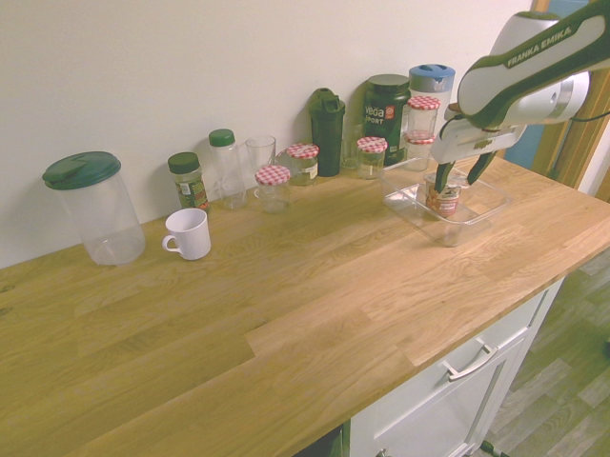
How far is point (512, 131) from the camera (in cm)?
73.4
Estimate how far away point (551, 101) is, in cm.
52.4
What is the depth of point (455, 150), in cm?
70.5
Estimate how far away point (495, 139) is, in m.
0.727
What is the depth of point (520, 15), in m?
0.563
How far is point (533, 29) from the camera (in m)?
0.547
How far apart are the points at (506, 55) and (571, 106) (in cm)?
13.7
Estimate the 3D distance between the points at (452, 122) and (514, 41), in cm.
14.6
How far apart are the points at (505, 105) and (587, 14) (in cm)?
13.0
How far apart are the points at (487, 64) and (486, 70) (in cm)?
1.0
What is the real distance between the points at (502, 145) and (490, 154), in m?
0.030
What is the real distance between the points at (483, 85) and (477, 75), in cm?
2.1
